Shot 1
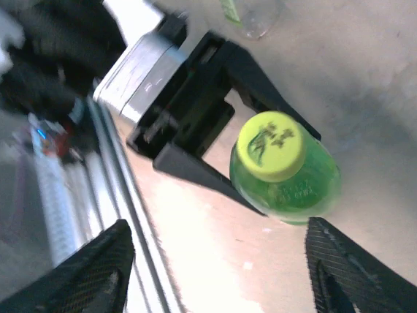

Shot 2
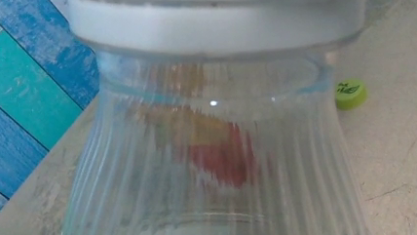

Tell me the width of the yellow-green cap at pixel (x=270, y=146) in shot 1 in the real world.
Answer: The width across the yellow-green cap at pixel (x=270, y=146) in shot 1 works out to 30 millimetres.
